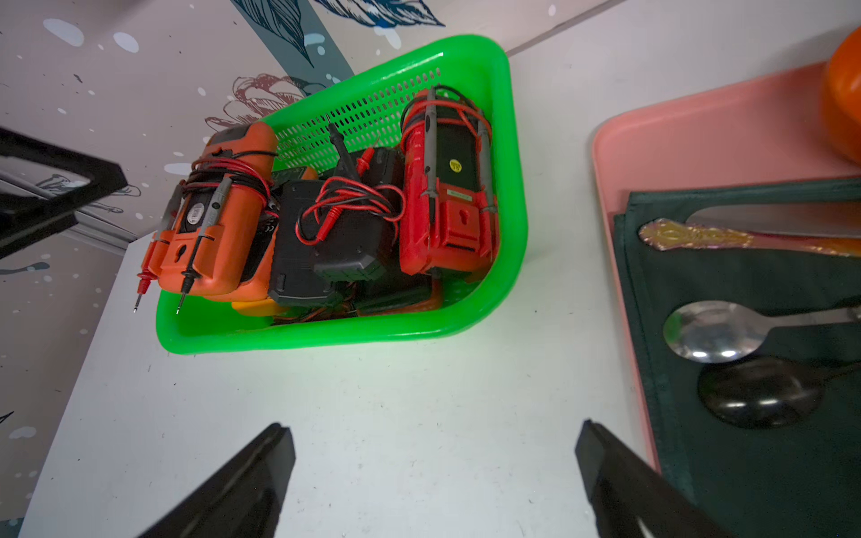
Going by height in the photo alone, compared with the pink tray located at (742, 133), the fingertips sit lower.
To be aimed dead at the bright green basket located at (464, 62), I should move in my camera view up.
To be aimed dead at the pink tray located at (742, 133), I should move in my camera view up.
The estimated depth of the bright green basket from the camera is 28 cm.
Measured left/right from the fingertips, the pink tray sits 25 cm to the right.
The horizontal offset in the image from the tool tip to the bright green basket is 3 cm to the right.
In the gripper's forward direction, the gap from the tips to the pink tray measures 20 cm.
